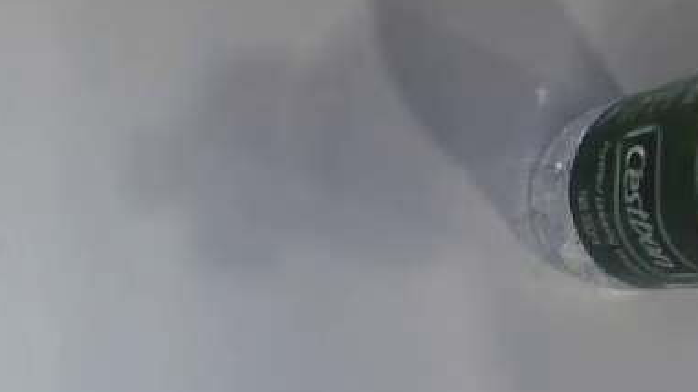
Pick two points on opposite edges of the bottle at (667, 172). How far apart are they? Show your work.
Real span ≈ 5.5 cm
Edge pixels: (666, 86), (670, 287)
Apparent span = √((670 − 666)² + (287 − 86)²) = 201 px
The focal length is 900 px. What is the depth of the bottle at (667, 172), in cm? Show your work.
Distance = focal length × real span ÷ apparent span = 900 × 5.5 ÷ 201 = 24.6 cm
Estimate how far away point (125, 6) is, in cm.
26.8
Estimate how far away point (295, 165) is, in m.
0.281
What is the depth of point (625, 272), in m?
0.265
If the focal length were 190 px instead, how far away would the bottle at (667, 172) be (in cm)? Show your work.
Distance = focal length × real span ÷ apparent span = 190 × 5.5 ÷ 201 = 5.2 cm
